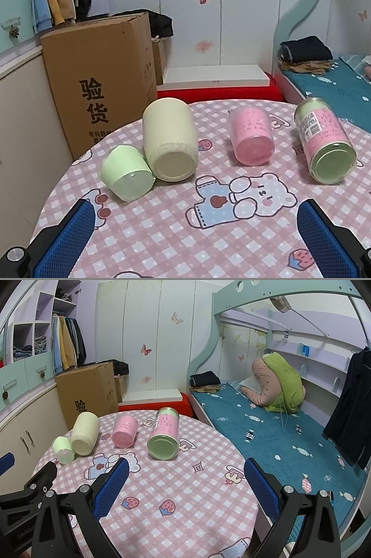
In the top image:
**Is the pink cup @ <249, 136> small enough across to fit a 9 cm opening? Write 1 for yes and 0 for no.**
1

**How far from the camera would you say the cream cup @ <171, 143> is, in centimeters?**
Approx. 29.9 cm.

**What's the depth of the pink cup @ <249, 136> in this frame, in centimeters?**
Approx. 32.8 cm.

